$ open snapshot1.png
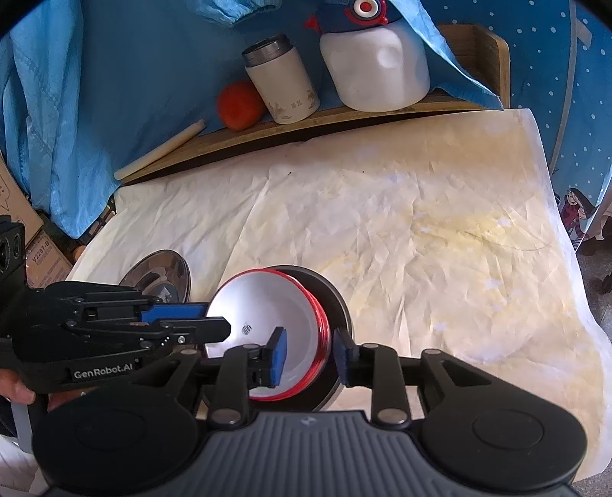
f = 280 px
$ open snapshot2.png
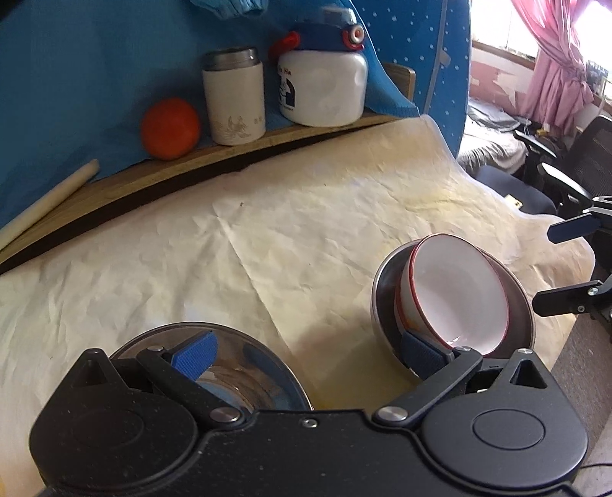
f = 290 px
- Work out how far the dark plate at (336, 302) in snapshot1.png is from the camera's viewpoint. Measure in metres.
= 0.180
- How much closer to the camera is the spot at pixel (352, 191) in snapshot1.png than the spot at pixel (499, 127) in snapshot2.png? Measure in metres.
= 1.257
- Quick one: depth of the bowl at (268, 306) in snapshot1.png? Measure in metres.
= 0.180
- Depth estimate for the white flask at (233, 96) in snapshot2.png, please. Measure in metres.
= 0.260
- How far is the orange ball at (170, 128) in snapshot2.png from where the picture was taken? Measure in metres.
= 0.256
